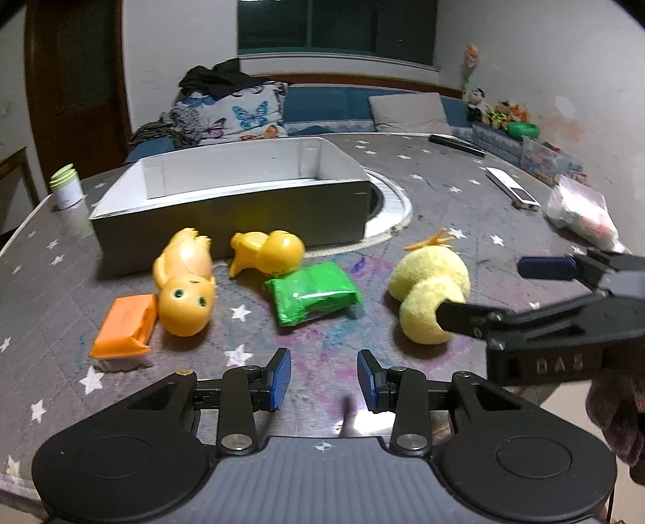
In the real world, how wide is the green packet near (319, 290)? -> 0.04 meters
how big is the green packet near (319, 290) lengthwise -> 0.06 meters
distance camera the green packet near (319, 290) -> 0.22 meters
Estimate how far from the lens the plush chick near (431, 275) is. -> 0.21 meters
